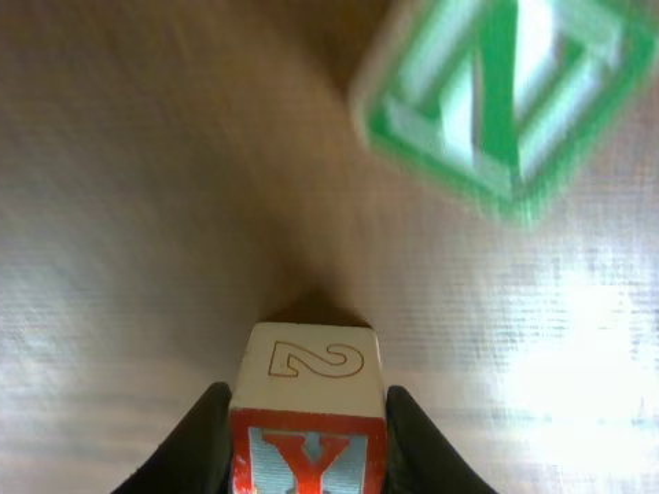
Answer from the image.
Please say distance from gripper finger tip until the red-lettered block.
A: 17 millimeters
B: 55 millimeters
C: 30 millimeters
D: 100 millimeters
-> A: 17 millimeters
